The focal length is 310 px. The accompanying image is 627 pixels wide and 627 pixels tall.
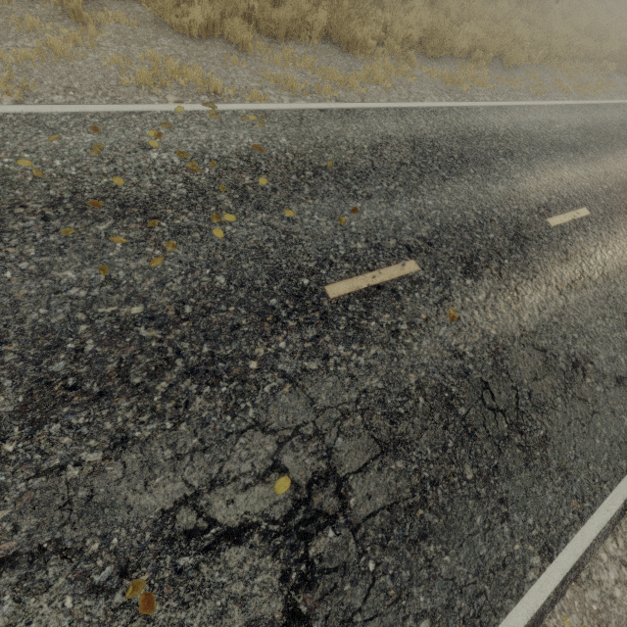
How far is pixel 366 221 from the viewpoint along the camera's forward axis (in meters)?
4.54

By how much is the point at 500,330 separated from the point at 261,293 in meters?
3.30

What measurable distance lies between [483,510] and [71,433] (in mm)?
3892

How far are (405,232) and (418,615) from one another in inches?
169

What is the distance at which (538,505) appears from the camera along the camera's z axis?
3.43m

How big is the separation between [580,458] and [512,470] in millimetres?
1116

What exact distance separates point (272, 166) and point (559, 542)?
226 inches

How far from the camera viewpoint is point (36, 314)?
9.20ft

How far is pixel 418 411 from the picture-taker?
3.45 meters

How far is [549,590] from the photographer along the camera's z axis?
3105 mm

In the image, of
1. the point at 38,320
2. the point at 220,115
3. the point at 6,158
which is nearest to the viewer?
the point at 38,320

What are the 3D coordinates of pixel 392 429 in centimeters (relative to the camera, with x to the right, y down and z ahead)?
(82, 121, 328)

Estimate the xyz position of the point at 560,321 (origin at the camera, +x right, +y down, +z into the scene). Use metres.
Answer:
(3.77, 0.13, 4.78)

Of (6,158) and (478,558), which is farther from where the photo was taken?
(6,158)

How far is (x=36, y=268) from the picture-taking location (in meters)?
2.98

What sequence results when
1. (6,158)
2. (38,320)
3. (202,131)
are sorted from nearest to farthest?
(38,320), (6,158), (202,131)

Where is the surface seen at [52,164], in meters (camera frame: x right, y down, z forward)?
(-2.99, -1.71, 3.59)

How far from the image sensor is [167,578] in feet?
7.54

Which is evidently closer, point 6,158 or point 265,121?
point 6,158

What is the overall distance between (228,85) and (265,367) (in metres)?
5.22

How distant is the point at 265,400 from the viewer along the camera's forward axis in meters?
3.03

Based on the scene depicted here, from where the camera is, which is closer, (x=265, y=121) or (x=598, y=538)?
(x=598, y=538)

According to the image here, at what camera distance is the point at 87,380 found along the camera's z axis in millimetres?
2682
